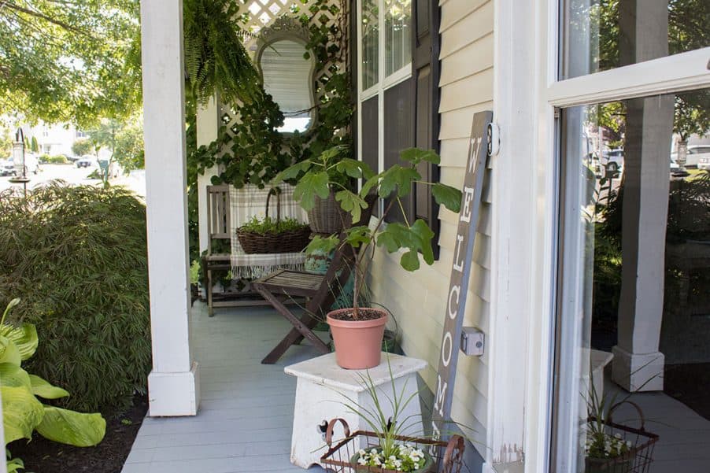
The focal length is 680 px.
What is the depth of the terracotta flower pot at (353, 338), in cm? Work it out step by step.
Opposite edges: (358, 307), (358, 370)
Actual size: about 23.0 cm
Size in pixels = 370 - 307 = 63 px
Distance = focal length * actual size / size in pixels = 680 * 23.0 / 63 = 248.3 cm
